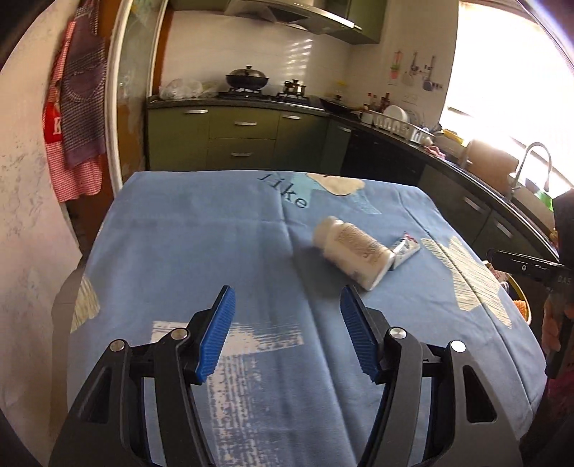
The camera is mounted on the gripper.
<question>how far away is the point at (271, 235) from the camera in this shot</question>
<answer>25.7 cm.</answer>
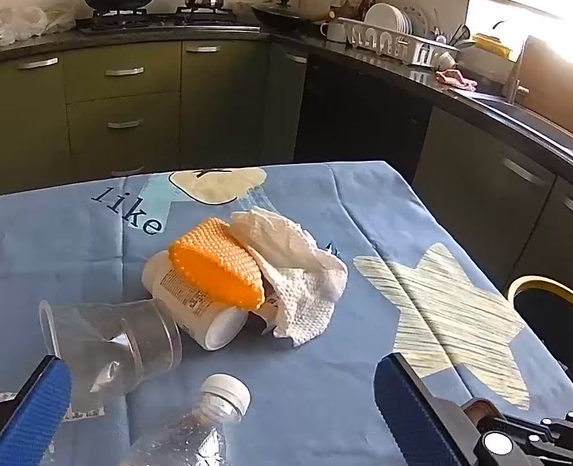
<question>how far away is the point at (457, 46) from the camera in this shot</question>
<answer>134.1 cm.</answer>
